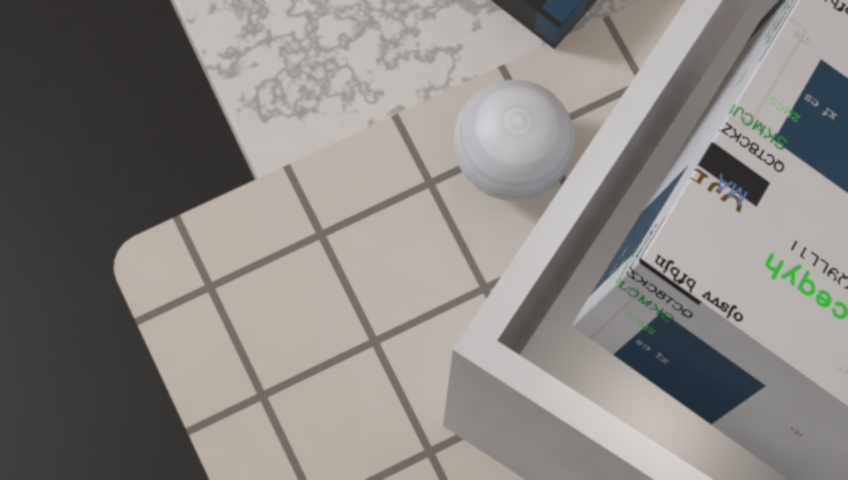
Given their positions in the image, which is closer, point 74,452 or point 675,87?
point 675,87

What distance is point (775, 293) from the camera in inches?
25.00

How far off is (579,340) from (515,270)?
172 millimetres

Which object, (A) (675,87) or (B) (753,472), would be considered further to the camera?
(B) (753,472)

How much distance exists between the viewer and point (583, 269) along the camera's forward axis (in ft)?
2.815

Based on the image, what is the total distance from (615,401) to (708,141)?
0.211m

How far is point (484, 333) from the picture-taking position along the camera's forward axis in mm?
678

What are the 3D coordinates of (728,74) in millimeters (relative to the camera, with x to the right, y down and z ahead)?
(125, -68, 744)

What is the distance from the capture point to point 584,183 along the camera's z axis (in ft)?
2.278

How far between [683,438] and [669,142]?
144 mm

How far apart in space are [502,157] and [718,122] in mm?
167

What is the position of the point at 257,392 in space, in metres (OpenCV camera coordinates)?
(-0.078, 0.071, 0.843)

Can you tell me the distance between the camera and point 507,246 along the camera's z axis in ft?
2.833

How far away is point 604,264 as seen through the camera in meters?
0.859

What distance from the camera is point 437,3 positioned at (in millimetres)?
898

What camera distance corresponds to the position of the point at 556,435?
701 millimetres

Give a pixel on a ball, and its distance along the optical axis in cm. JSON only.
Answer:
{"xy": [514, 140], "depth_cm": 82.0}

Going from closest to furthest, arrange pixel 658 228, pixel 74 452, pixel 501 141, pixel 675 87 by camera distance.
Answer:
pixel 658 228 → pixel 675 87 → pixel 501 141 → pixel 74 452
